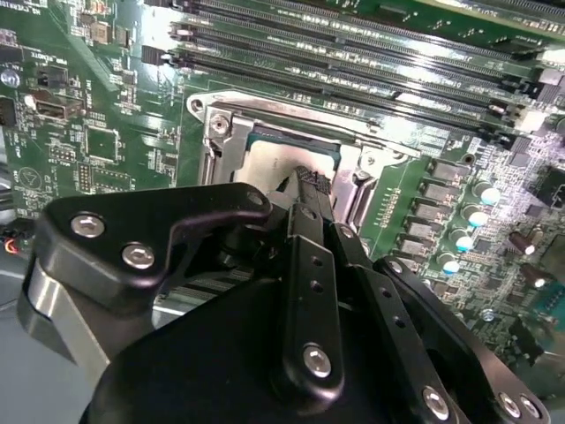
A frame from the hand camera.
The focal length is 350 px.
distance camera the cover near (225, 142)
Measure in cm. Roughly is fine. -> 16 cm
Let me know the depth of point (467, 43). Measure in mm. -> 134 mm
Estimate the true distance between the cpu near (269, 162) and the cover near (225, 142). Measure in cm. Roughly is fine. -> 2 cm
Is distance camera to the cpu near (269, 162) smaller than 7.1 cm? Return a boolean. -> false
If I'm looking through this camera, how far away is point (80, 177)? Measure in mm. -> 181 mm
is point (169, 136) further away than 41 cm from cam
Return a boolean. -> false
